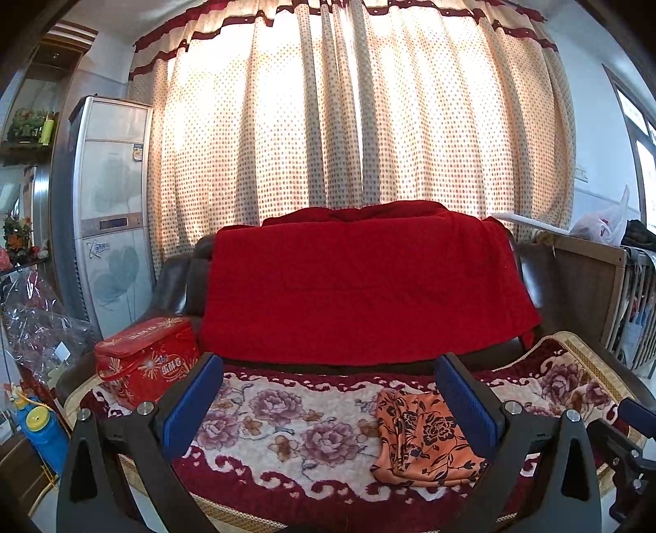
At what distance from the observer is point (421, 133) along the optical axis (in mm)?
958

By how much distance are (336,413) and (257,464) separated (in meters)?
0.242

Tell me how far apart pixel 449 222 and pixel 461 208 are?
0.294 m

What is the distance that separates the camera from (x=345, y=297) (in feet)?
2.818

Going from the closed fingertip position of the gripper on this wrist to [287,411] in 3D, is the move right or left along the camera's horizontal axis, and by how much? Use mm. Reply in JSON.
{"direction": "left", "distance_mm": 102}

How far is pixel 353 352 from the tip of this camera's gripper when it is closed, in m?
0.694

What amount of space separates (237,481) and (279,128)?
4.367ft

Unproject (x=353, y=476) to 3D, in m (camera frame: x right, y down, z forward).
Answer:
(0.050, 0.372, 0.373)

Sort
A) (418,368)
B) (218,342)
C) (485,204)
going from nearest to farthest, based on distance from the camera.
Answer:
(418,368) < (218,342) < (485,204)

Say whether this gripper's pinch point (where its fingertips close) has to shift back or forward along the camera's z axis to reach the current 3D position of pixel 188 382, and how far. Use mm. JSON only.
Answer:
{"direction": "back", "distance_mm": 45}

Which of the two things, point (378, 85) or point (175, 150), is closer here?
point (378, 85)

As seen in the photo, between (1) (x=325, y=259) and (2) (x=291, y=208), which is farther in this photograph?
(2) (x=291, y=208)

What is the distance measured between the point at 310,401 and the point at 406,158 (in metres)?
1.069

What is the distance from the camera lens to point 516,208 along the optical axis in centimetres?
96.3

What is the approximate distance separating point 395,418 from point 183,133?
1586 mm

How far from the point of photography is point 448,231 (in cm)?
83.4

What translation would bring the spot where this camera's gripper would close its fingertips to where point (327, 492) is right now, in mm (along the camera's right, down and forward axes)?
(2, 350, 210)

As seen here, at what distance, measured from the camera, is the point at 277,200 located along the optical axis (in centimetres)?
114.9

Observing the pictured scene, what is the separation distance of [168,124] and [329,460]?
67.76 inches

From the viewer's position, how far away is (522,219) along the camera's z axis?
74.4 centimetres

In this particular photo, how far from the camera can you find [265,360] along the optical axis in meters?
0.825

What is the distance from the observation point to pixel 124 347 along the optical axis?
49.5 cm

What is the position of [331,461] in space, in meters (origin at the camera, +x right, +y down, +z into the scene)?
(0.009, 0.369, 0.423)

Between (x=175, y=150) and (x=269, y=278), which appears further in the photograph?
(x=175, y=150)

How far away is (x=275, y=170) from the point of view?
3.630 feet

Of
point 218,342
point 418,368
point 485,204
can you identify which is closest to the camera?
point 418,368

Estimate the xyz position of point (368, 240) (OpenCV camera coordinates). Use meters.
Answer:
(0.152, -0.148, 0.900)
